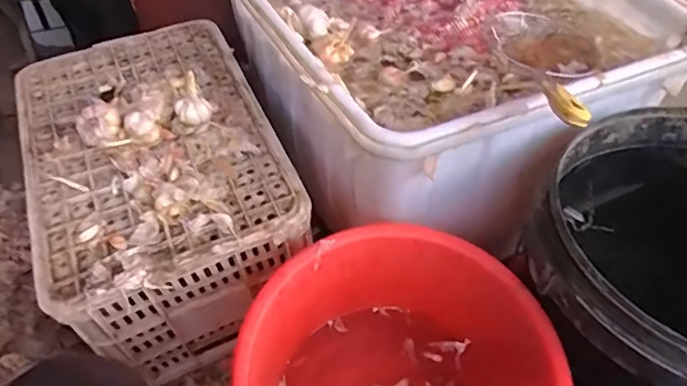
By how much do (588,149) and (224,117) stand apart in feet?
1.685

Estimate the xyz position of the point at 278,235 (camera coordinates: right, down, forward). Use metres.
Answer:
(-0.084, 0.055, 0.670)

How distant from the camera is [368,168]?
2.160 ft

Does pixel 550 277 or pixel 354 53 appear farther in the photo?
pixel 354 53

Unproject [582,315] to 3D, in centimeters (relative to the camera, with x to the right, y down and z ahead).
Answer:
(23.6, 12.0, 51.2)

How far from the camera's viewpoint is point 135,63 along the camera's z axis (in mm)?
883

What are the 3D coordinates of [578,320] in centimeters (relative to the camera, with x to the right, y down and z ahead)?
(23.4, 12.7, 51.5)

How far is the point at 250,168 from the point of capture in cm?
73.2

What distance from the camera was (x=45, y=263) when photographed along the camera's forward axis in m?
0.646

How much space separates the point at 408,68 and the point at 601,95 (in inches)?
10.23

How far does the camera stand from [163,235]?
669 millimetres

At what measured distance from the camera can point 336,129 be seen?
732 mm

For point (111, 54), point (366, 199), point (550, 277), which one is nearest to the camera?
point (550, 277)

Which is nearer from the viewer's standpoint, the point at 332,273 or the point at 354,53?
the point at 332,273

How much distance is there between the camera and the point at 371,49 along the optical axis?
79.8cm

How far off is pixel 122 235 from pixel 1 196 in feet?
1.847

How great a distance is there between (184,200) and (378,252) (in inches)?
10.22

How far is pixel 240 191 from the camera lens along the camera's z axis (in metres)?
0.706

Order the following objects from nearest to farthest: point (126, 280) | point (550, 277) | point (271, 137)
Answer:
point (550, 277), point (126, 280), point (271, 137)

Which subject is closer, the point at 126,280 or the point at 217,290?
the point at 126,280

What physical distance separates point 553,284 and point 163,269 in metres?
0.449

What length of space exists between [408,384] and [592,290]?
0.356m

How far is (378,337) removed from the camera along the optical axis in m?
0.769
